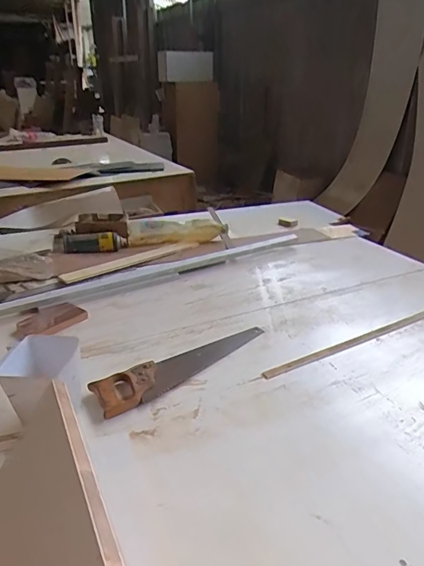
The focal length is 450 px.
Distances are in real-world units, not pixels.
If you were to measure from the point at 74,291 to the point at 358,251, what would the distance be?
2.813 feet

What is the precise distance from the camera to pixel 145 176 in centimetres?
273.9

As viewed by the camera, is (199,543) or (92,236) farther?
(92,236)

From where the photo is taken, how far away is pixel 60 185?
2.50m

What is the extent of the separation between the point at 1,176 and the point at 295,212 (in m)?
1.63

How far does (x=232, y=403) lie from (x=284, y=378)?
125 mm

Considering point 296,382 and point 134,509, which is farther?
point 296,382

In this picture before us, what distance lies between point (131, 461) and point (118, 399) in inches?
5.12

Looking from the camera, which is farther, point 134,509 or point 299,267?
point 299,267

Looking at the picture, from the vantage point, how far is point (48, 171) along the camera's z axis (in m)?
2.53

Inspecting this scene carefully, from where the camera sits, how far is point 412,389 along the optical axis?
2.684 feet

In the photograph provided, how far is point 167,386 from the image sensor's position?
2.723 ft

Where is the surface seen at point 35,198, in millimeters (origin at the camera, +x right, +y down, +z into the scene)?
(-874, -421, 2252)

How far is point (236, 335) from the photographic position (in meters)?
1.00

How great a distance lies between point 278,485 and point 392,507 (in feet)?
0.49

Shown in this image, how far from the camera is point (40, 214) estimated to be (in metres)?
2.12

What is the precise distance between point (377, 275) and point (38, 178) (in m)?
1.95

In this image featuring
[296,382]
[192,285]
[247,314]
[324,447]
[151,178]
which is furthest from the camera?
[151,178]

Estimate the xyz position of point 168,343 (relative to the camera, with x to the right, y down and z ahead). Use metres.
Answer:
(-0.093, 0.128, 0.963)

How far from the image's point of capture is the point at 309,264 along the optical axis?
4.375ft

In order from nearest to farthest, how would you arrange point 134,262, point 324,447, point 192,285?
1. point 324,447
2. point 192,285
3. point 134,262

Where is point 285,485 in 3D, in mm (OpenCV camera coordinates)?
(103, 284, 638)

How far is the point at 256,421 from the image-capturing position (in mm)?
759
